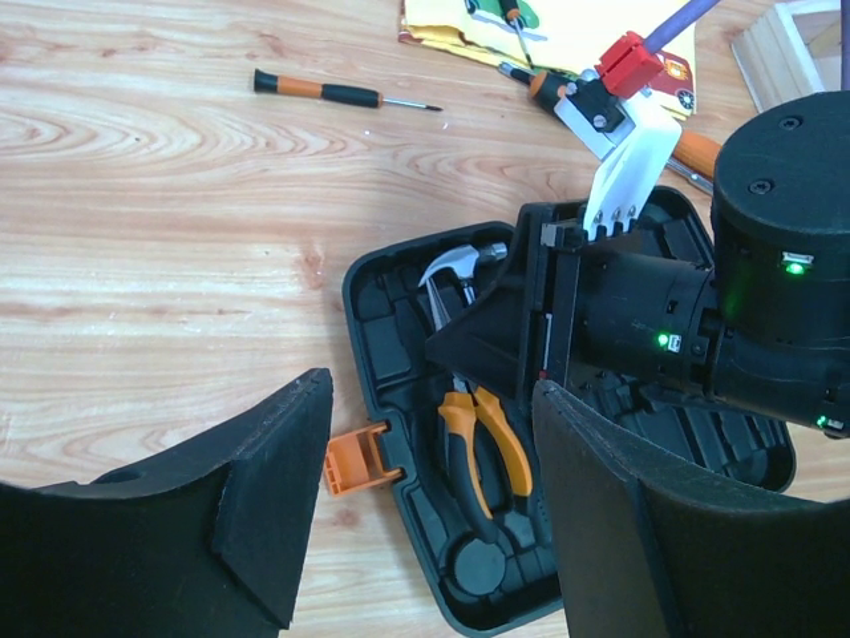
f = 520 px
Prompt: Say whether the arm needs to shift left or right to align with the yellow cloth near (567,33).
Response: right

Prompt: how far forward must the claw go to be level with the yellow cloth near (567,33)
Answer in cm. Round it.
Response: approximately 41 centimeters

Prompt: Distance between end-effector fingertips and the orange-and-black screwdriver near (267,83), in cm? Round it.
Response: approximately 32 centimeters

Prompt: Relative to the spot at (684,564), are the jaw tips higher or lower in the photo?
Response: higher

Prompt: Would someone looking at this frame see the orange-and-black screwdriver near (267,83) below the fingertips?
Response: no

